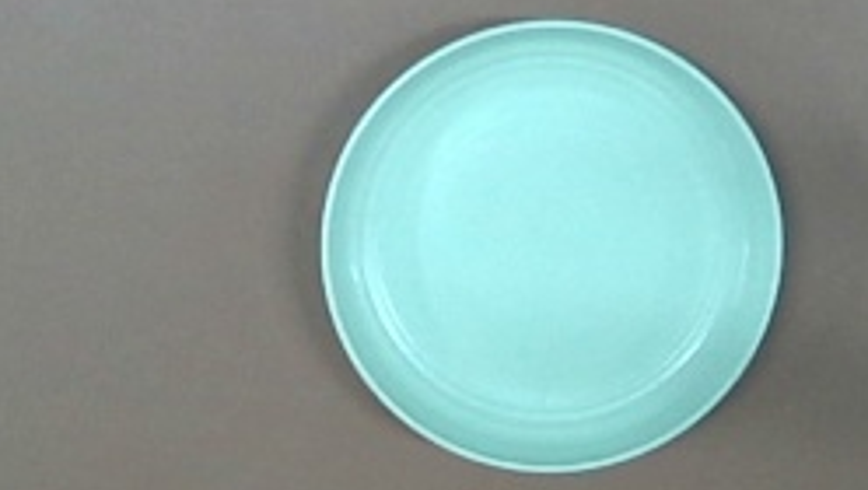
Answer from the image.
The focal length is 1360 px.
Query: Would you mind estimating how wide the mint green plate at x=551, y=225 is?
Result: About 199 millimetres.
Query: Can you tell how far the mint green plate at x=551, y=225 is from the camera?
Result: About 609 millimetres.
